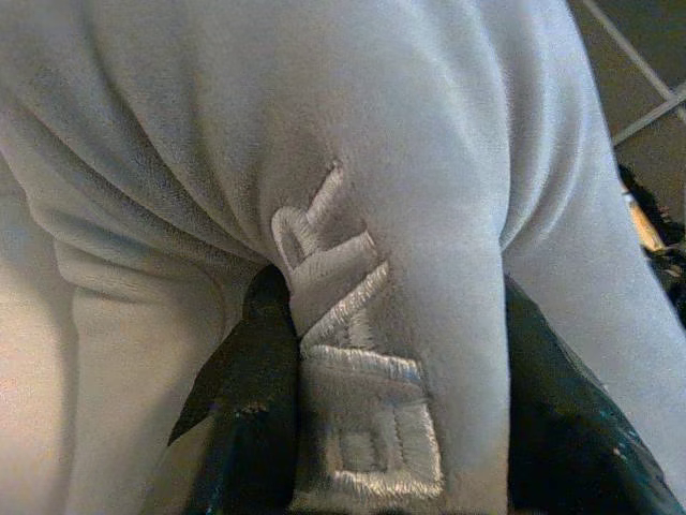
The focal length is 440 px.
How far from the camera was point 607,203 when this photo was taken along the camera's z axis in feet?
0.349

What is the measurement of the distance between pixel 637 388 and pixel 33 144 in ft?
0.455

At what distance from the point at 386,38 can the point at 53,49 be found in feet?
0.165

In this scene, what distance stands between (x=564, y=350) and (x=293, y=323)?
1.62 inches

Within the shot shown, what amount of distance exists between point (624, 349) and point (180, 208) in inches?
4.20

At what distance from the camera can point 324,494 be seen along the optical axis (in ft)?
0.209

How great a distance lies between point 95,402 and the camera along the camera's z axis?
10.1cm

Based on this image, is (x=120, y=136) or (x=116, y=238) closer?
(x=120, y=136)

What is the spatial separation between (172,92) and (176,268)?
46 mm

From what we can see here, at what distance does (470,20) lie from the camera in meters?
0.072

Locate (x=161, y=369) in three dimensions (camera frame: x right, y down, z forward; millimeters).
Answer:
(-43, 26, 103)

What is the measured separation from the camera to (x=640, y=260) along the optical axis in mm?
111

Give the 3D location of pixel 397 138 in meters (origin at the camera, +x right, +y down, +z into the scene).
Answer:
(0.007, -0.017, 0.062)

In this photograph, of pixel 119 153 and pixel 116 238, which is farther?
pixel 116 238

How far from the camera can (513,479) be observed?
6.1 centimetres

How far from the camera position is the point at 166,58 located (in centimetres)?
6.6

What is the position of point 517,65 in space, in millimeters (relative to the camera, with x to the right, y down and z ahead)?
(32, -36, 82)

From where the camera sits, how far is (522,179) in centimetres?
9.2

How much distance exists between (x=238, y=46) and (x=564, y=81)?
69mm

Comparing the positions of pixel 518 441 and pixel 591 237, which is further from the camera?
pixel 591 237

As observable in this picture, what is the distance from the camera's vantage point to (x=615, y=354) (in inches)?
4.21
